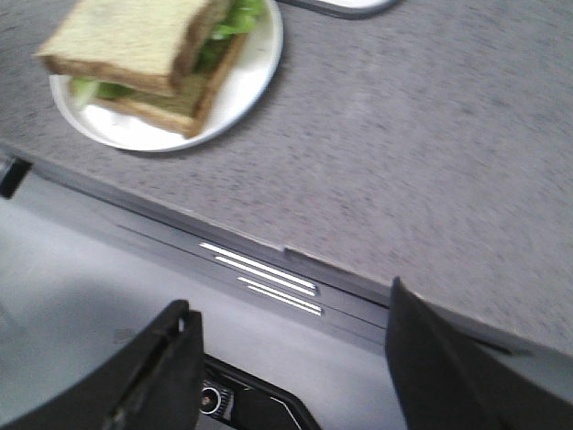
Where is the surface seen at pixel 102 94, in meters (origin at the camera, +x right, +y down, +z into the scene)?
(-0.138, -0.090, 0.339)

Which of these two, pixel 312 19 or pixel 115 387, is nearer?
pixel 115 387

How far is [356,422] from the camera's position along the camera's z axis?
1.071 metres

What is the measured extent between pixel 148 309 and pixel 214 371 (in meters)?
0.266

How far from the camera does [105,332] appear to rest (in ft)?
3.956

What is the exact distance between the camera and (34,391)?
116.9 cm

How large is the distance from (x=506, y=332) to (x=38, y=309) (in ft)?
4.155

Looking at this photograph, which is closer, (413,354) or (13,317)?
(413,354)

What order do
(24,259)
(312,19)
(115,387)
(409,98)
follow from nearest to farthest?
1. (115,387)
2. (409,98)
3. (312,19)
4. (24,259)

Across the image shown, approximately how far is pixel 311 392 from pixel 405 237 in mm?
896

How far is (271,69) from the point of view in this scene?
34.3cm

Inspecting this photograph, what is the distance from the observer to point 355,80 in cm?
35.1

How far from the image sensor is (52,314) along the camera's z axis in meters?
1.233

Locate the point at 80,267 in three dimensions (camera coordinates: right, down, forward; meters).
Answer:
(-0.577, 0.146, 1.270)

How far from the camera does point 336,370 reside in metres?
1.110

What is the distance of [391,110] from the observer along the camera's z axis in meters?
0.339

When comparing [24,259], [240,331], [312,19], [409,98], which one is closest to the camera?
[409,98]

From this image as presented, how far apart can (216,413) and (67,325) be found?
1.716ft

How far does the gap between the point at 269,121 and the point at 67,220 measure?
3.803 ft

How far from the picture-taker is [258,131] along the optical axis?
1.133 feet

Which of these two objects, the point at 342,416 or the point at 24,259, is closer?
the point at 342,416

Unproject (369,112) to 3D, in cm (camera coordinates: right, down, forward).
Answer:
(6.3, -7.8, 34.1)

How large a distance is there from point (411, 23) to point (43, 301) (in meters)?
1.232
